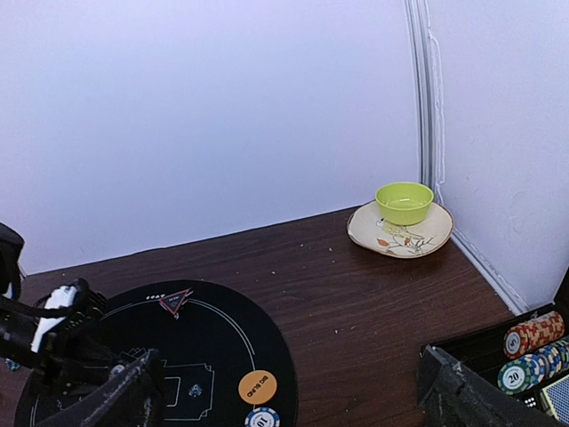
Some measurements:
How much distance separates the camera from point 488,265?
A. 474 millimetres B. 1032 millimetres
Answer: A
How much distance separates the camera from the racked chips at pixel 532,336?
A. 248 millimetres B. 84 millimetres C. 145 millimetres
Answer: A
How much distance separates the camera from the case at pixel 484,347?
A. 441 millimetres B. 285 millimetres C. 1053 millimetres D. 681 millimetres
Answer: B
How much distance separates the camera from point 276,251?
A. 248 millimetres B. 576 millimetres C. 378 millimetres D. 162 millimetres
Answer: B
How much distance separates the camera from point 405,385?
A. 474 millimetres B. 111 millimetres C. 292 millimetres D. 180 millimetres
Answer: C
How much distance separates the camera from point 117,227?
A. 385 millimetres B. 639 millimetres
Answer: B
